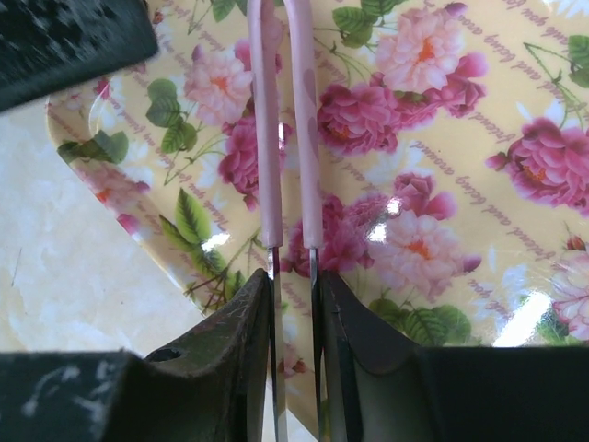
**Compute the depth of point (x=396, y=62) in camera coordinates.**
14.9cm

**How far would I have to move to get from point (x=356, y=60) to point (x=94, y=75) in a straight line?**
10.5cm

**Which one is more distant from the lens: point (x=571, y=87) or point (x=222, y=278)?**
Point (x=222, y=278)

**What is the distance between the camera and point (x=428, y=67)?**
14.6cm

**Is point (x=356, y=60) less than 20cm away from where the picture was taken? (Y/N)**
Y

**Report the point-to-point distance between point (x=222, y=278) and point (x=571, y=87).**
14.9cm

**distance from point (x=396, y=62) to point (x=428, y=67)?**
1.2cm

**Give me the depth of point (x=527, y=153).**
13.5cm

